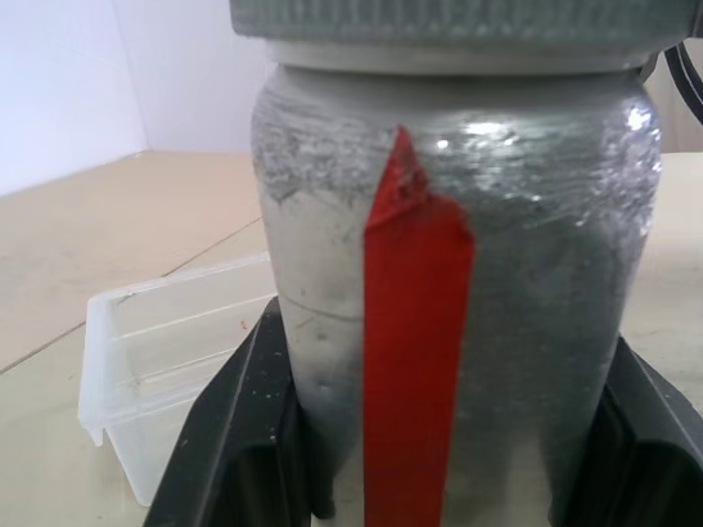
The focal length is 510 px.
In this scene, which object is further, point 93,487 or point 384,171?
point 93,487

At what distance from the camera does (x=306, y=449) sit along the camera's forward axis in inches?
2.70

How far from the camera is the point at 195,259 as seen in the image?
15.22 inches

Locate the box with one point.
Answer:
(167, 369)

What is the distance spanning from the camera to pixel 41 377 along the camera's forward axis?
25.9cm

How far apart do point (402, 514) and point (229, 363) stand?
31 millimetres

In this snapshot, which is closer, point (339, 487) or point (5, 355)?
point (339, 487)

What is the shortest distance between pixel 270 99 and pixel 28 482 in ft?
0.657

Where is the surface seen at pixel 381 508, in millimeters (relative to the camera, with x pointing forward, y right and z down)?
(62, 4, 30)

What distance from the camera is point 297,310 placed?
2.37 inches

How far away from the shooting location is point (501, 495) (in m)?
0.062

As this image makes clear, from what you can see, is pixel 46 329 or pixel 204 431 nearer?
pixel 204 431

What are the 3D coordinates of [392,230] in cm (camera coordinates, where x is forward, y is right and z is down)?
(5.6, 0.5, -0.4)

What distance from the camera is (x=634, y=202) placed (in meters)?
0.057

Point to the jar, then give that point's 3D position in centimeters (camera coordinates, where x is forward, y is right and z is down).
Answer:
[456, 293], at (5.7, 1.2, 0.3)

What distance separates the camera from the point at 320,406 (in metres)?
0.063

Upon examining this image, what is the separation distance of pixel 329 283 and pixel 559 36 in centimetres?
3.6

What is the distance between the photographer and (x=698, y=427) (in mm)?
59

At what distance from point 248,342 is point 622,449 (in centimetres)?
5.1
